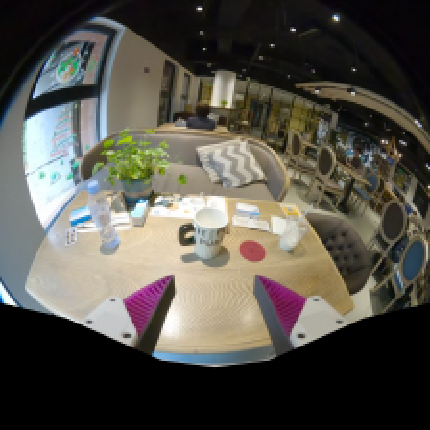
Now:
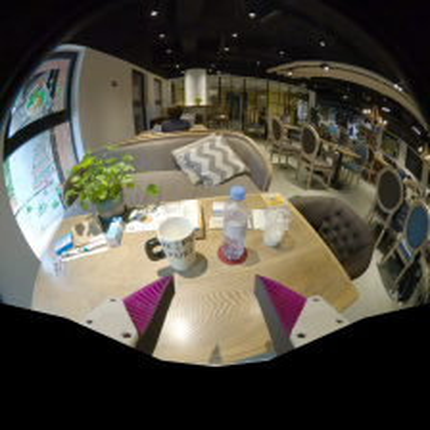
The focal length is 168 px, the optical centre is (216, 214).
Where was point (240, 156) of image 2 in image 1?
[261, 164]
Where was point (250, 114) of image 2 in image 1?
[271, 124]
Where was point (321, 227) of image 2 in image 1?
[326, 244]
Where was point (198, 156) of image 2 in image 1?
[222, 157]
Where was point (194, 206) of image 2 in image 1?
[221, 202]
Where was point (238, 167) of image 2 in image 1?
[258, 175]
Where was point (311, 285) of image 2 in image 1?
[316, 289]
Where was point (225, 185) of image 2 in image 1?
[243, 189]
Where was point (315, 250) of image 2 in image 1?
[322, 261]
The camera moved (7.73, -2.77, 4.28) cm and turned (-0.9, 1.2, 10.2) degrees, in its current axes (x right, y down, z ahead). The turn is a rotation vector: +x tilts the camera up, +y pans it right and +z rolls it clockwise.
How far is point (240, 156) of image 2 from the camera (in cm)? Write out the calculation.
Match in image 1: (261, 164)
Lens distortion: small
Corrected for the turn = (261, 164) rotated by (0.9, -1.2, -10.2) degrees = (248, 154)
Parallax in x = 248 − 240 = 8 px, too small to triangulate
Depth ≈ 142.7 cm
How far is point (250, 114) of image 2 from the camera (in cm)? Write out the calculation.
Match in image 1: (271, 124)
Lens distortion: too large to triangulate
Depth ≈ 540.4 cm
